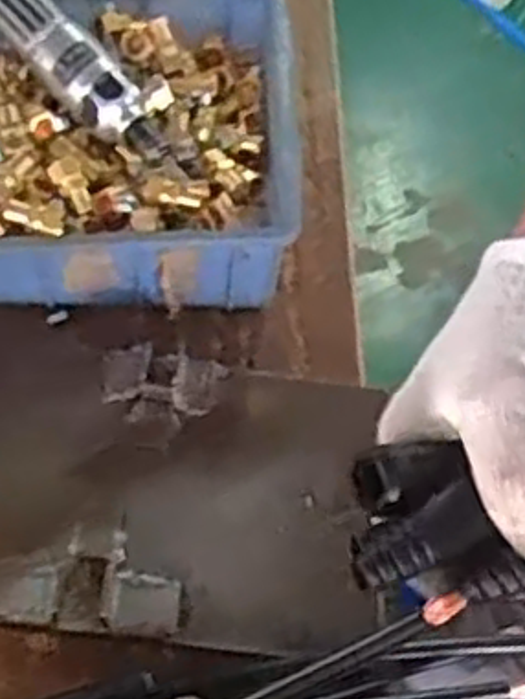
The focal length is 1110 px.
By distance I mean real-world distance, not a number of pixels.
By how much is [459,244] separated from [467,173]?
0.132 metres

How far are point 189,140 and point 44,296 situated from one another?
12.8cm

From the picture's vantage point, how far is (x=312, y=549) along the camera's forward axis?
1.997 feet

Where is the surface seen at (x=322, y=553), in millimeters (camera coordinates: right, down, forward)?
(33, 112, 607)

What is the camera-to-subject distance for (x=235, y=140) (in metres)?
0.686

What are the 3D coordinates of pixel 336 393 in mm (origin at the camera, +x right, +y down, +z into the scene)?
(44, 26, 661)

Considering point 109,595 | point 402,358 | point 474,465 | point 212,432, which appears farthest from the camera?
point 402,358

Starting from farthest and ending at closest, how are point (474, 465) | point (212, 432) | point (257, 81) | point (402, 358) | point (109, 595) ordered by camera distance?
1. point (402, 358)
2. point (257, 81)
3. point (212, 432)
4. point (109, 595)
5. point (474, 465)

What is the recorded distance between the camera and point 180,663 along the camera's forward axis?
57.2 centimetres

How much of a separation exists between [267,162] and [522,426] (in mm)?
325

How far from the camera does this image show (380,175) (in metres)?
1.782

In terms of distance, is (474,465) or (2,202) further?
(2,202)

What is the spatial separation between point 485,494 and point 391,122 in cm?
151.7

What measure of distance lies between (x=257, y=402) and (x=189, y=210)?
0.117 meters

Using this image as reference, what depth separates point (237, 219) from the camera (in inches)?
25.80

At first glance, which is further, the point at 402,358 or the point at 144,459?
the point at 402,358

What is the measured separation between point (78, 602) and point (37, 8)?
35.5 cm

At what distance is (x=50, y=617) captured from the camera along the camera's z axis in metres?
0.574

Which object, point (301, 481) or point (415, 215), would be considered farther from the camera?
point (415, 215)

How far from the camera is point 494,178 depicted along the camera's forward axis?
178.2 centimetres

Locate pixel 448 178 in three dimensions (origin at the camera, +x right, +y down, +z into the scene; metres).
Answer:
(0.286, -0.259, 1.782)

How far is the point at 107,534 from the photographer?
1.974 feet

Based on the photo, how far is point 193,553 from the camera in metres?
0.603
